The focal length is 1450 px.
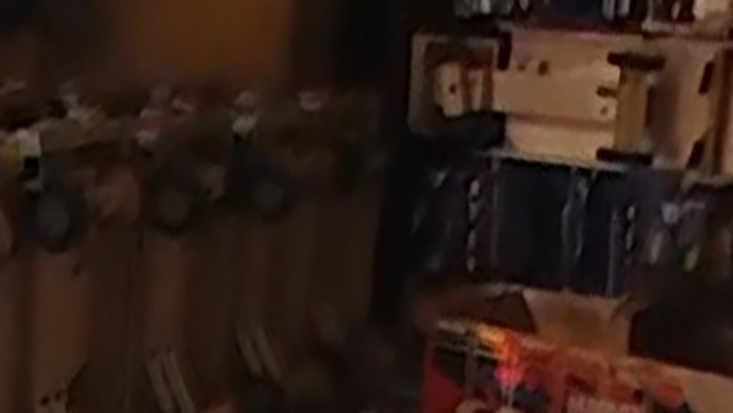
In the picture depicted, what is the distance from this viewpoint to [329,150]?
1.280 meters

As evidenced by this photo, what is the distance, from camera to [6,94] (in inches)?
47.41

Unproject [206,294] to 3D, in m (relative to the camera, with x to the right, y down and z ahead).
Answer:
(-0.129, 0.071, 1.171)

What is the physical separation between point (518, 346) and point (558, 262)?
208 millimetres

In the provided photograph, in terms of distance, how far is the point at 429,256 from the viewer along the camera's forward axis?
140.8cm

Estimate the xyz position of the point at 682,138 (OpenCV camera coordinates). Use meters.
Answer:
(0.288, -0.062, 1.339)

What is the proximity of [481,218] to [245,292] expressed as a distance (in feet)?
0.909

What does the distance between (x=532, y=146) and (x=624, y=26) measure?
6.05 inches

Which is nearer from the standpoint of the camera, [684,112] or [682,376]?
[682,376]

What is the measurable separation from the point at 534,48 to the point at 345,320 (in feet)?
1.026

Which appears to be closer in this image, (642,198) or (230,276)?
(230,276)

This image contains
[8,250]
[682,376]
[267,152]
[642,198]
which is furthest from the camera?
[642,198]

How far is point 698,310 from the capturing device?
1304 millimetres

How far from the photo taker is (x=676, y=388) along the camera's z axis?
3.594 ft

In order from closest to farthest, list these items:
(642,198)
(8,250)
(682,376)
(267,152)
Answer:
(8,250) → (682,376) → (267,152) → (642,198)

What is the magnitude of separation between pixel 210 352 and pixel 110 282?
0.544 ft

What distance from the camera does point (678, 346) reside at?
1.284m

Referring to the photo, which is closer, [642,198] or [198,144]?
[198,144]

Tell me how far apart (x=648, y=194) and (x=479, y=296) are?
0.183m

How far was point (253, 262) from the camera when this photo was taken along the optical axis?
121.9 centimetres

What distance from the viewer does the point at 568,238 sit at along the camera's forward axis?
1377 millimetres

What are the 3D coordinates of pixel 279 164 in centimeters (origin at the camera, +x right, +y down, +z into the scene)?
(-7.3, -3.5, 122.0)

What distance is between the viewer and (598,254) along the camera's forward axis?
1359 millimetres
